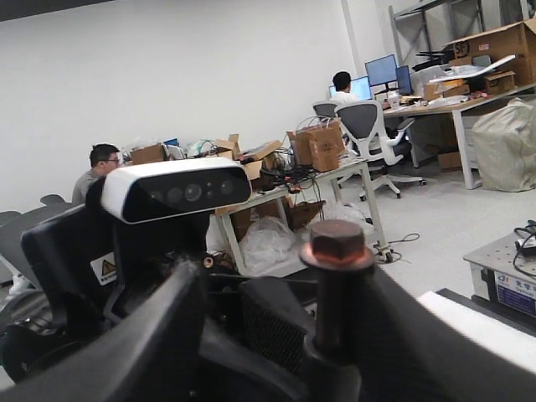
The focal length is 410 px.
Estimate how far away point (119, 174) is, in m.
0.177
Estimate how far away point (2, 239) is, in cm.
198.4
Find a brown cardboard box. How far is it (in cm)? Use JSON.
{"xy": [152, 154], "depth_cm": 361.8}
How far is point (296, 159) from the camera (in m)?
2.690
